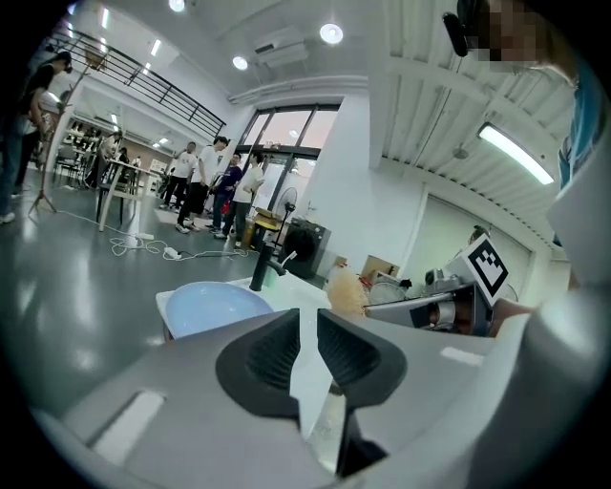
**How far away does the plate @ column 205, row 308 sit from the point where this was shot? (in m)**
0.284

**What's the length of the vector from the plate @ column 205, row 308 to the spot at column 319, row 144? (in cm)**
394.9

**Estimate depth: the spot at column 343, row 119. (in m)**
2.732

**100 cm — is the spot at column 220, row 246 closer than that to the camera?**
No

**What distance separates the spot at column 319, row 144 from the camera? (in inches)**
126.3

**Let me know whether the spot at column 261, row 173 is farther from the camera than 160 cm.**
Yes

